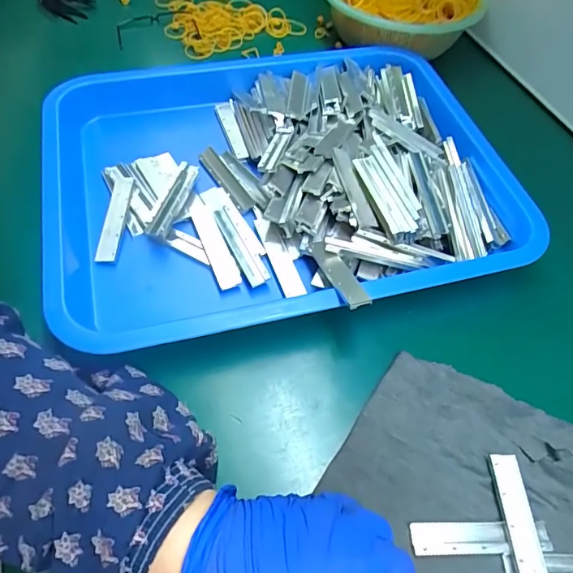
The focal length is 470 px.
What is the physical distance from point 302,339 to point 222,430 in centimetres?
8.2

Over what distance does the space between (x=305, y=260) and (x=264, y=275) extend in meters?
0.040

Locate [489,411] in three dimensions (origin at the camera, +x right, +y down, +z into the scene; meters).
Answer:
(0.139, 0.086, 0.324)

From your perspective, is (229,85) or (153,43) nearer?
(229,85)

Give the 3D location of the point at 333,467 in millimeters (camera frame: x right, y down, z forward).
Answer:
(30, 114, 297)

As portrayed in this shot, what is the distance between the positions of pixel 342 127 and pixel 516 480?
0.312 m

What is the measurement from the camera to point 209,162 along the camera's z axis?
0.433 metres

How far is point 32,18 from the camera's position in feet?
1.869

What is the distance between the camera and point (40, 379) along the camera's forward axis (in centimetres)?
25.4

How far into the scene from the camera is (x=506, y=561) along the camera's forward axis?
10.73 inches

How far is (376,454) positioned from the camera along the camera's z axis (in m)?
0.303

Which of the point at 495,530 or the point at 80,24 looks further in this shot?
the point at 80,24

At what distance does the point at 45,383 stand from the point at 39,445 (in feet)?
0.117

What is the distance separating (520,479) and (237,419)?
0.601 feet

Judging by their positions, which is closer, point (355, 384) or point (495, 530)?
point (495, 530)

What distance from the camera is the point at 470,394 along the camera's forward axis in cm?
33.0

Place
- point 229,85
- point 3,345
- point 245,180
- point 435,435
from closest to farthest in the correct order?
point 3,345, point 435,435, point 245,180, point 229,85

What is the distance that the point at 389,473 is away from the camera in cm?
29.8

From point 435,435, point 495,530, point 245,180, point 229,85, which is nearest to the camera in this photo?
point 495,530

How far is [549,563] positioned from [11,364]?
32.2 centimetres

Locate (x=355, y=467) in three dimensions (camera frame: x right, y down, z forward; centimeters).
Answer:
(4.3, 11.4, 29.8)

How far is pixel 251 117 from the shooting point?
17.33 inches

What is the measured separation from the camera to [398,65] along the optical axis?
51.1 centimetres
